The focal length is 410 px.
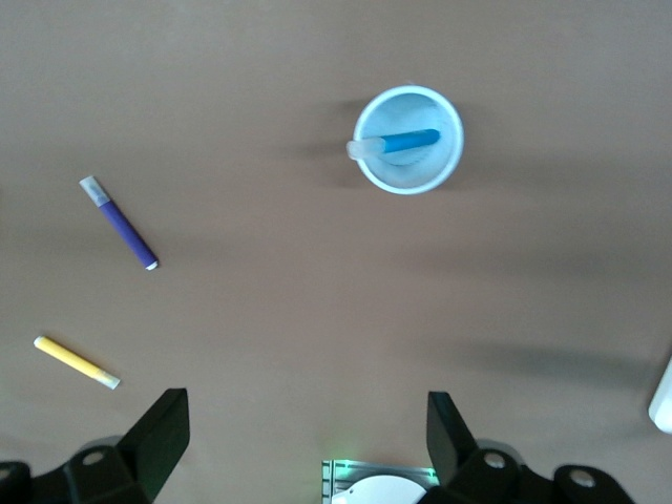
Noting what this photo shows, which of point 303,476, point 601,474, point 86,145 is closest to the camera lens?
point 601,474

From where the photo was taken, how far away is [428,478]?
0.646 metres

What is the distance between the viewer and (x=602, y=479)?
0.095 meters

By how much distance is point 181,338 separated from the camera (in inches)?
22.72

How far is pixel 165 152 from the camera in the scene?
467 millimetres

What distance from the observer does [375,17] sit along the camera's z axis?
0.392 m

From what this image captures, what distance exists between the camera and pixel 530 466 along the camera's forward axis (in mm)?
615

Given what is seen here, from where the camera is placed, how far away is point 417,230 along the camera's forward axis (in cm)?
47.7

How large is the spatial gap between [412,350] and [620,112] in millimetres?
358

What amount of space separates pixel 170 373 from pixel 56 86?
40.3 centimetres

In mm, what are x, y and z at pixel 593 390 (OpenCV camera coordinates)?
(346, 185, 546)

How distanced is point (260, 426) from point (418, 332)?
299mm

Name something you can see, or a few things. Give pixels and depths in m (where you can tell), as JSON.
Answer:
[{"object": "blue marker", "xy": [404, 142], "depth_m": 0.380}, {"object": "blue cup", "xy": [446, 114]}]

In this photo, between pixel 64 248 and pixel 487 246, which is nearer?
pixel 487 246

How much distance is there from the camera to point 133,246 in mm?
509

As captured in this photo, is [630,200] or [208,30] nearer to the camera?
[208,30]

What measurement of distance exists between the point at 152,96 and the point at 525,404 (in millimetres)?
618

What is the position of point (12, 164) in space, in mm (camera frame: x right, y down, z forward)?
(-400, -109, 493)
